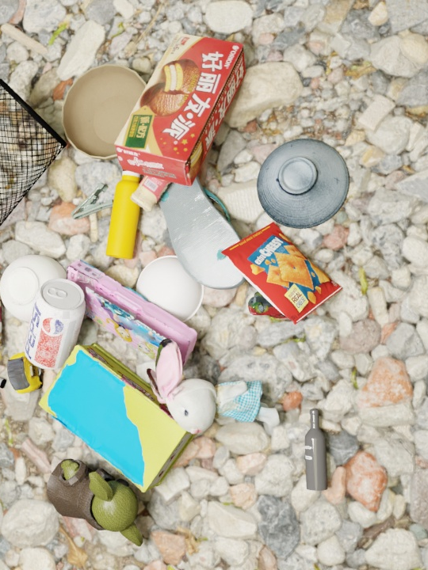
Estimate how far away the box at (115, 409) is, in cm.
110.9
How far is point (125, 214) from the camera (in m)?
1.124
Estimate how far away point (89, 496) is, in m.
1.045
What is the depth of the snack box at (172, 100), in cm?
107.4
